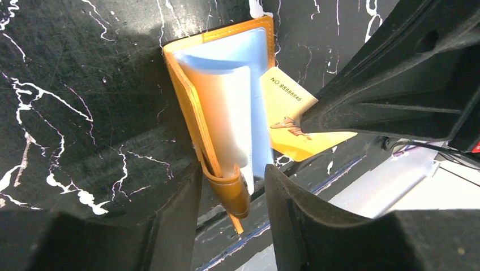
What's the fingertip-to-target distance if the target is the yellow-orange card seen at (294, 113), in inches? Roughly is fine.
The yellow-orange card seen at (294, 113) is 2 inches away.
